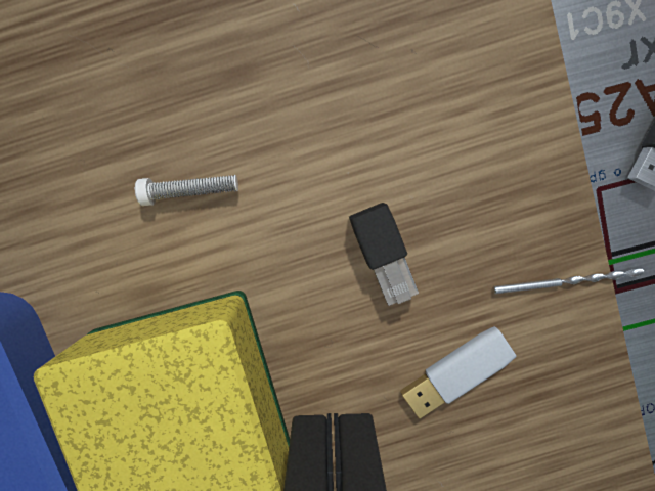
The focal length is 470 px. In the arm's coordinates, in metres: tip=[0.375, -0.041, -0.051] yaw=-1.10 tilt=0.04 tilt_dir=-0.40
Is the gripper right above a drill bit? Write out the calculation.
Drill bit: at (559, 281)
Spot straight below the gripper: (328, 382)
Error right in the picture ≈ 0.087 m
Error up in the picture ≈ 0.037 m
Picture right, in the arm's axes = (cos(yaw), sin(yaw)) = (cos(-1.10), sin(-1.10)) = (0.454, -0.891)
Picture up, in the arm's axes = (-sin(yaw), cos(yaw)) = (0.891, 0.454)
Move = error right × picture right + error up × picture up = 0.087 × (0.454, -0.891) + 0.037 × (0.891, 0.454) = (0.072, -0.061) m
Target = tip + move = (0.375, -0.041) + (0.072, -0.061) = (0.447, -0.102) m
Length of the move = √(0.072² + (-0.061)²) = 0.094 m
Lined up (within 0.02 m)? 0.094 ≥ 0.02, so no
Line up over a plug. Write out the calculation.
Plug: at (459, 371)
Spot straight below the gripper: (328, 382)
Error right in the picture ≈ 0.049 m
Error up in the picture ≈ 0.005 m
Picture right, in the arm's axes = (cos(yaw), sin(yaw)) = (cos(-1.10), sin(-1.10)) = (0.454, -0.891)
Picture up, in the arm's axes = (-sin(yaw), cos(yaw)) = (0.891, 0.454)
Move = error right × picture right + error up × picture up = 0.049 × (0.454, -0.891) + 0.005 × (0.891, 0.454) = (0.027, -0.041) m
Target = tip + move = (0.375, -0.041) + (0.027, -0.041) = (0.402, -0.082) m
Length of the move = √(0.027² + (-0.041)²) = 0.049 m
Lined up already (within 0.02 m)? 0.049 ≥ 0.02, so no
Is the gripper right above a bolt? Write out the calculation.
Bolt: at (182, 188)
Spot straight below the gripper: (328, 382)
Error right in the picture ≈ -0.048 m
Error up in the picture ≈ 0.076 m
Picture right, in the arm's axes = (cos(yaw), sin(yaw)) = (cos(-1.10), sin(-1.10)) = (0.454, -0.891)
Picture up, in the arm's axes = (-sin(yaw), cos(yaw)) = (0.891, 0.454)
Move = error right × picture right + error up × picture up = -0.048 × (0.454, -0.891) + 0.076 × (0.891, 0.454) = (0.046, 0.077) m
Target = tip + move = (0.375, -0.041) + (0.046, 0.077) = (0.421, 0.036) m
Length of the move = √(0.046² + 0.077²) = 0.090 m
Lined up (within 0.02 m)? 0.090 ≥ 0.02, so no
